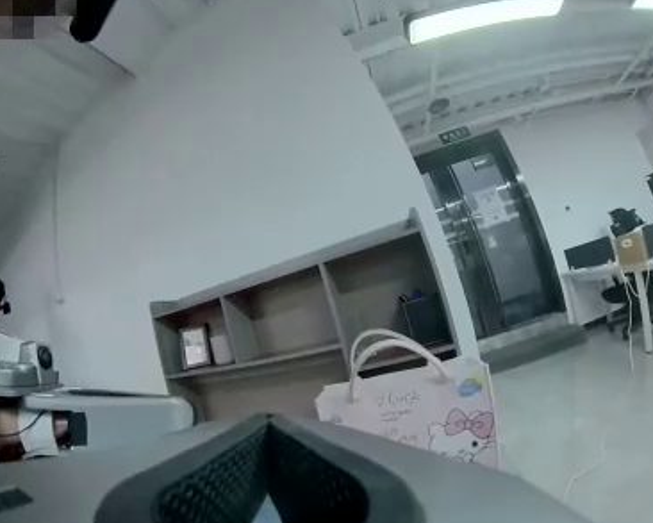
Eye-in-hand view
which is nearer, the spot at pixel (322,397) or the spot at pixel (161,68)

spot at pixel (322,397)

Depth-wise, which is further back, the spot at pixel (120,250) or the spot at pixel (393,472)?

spot at pixel (120,250)

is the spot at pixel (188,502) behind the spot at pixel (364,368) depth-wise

No.

